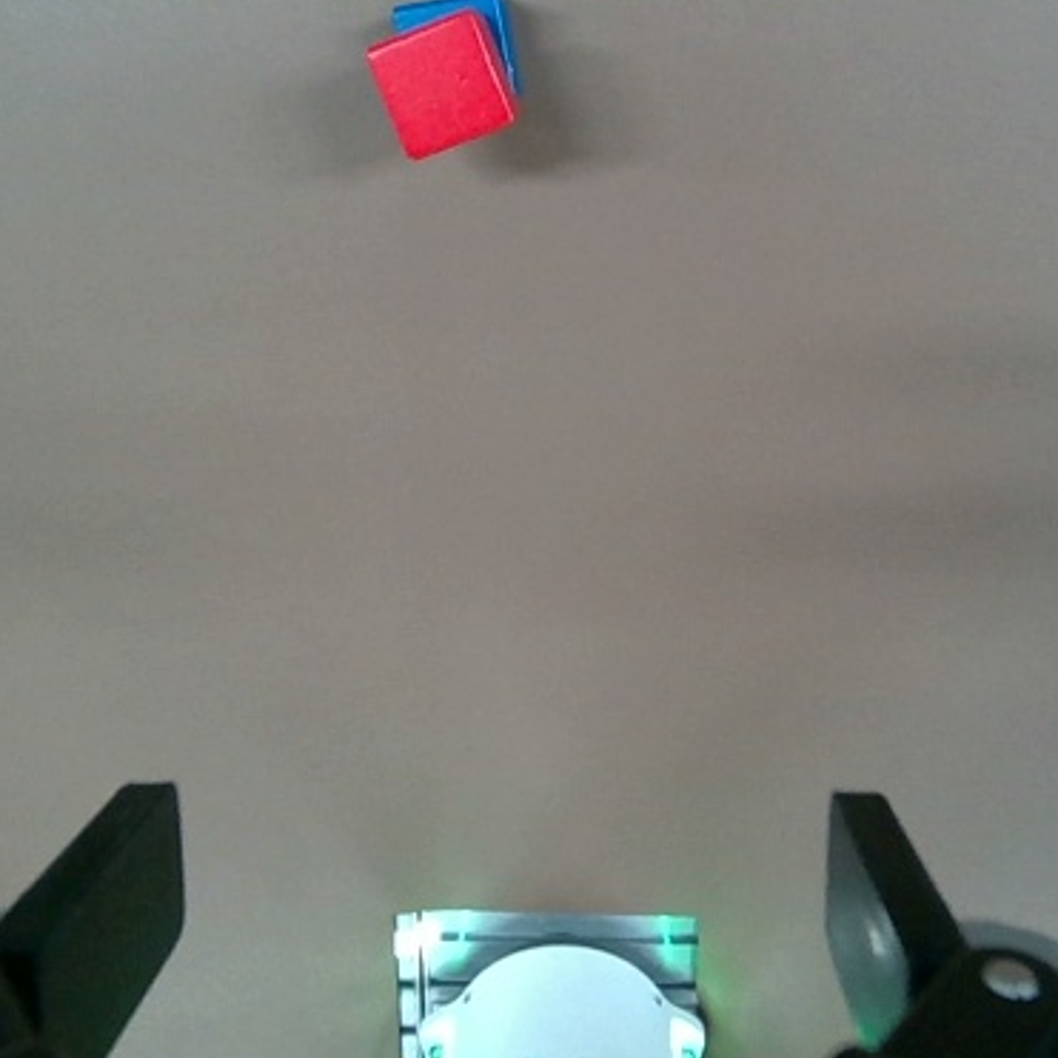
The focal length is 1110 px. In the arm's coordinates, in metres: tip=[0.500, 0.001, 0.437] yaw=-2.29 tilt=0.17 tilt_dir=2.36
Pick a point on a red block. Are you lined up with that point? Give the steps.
Red block: at (440, 72)
Where the gripper would land: (568, 301)
Offset right in the image ≈ -0.051 m
Offset up in the image ≈ 0.114 m
Image right, in the arm's axes = (cos(yaw), sin(yaw)) = (cos(-2.29), sin(-2.29)) = (-0.659, -0.752)
Image up, in the arm's axes = (-sin(yaw), cos(yaw)) = (0.752, -0.659)
Move = offset right * image right + offset up * image up = -0.051 * (-0.659, -0.752) + 0.114 * (0.752, -0.659) = (0.119, -0.037) m
Target = tip + move = (0.500, 0.001) + (0.119, -0.037) = (0.619, -0.036) m
Length of the move = sqrt(0.119^2 + (-0.037)^2) = 0.125 m
Lined up (within 0.02 m)? 0.125 >= 0.02, so no
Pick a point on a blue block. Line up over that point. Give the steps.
Blue block: at (406, 15)
Where the gripper would land: (568, 301)
Offset right in the image ≈ -0.072 m
Offset up in the image ≈ 0.140 m
Image right, in the arm's axes = (cos(yaw), sin(yaw)) = (cos(-2.29), sin(-2.29)) = (-0.659, -0.752)
Image up, in the arm's axes = (-sin(yaw), cos(yaw)) = (0.752, -0.659)
Move = offset right * image right + offset up * image up = -0.072 * (-0.659, -0.752) + 0.140 * (0.752, -0.659) = (0.153, -0.038) m
Target = tip + move = (0.500, 0.001) + (0.153, -0.038) = (0.653, -0.037) m
Length of the move = sqrt(0.153^2 + (-0.038)^2) = 0.158 m
Lined up already (within 0.02 m)? 0.158 >= 0.02, so no
